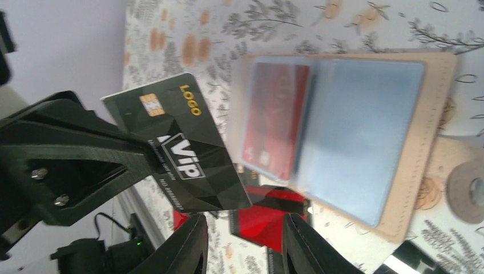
How far laterally do the gripper fingers have to travel to be aligned with the black VIP credit card @ column 177, row 148?
Left 38 mm

Give the depth of the red card @ column 274, row 120 relative to the camera.
Around 194 mm

What distance lies between the card holder @ column 439, row 74 and the tips of the gripper?
Around 121 mm

Camera view: the red card @ column 274, row 120 left or right of the gripper?
Right

up/down in my cam frame to face the black VIP credit card @ column 177, row 148
Up

by how far is the red card @ column 274, row 120 above or below the gripper axis in the wrist cam image
Up 2 mm

Looking down the gripper's axis, how far ahead of the tips is the black VIP credit card @ column 177, row 148?
Around 44 mm

